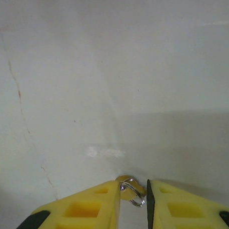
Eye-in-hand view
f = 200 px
the brass key @ (128, 184) depth (from camera) = 10 centimeters.
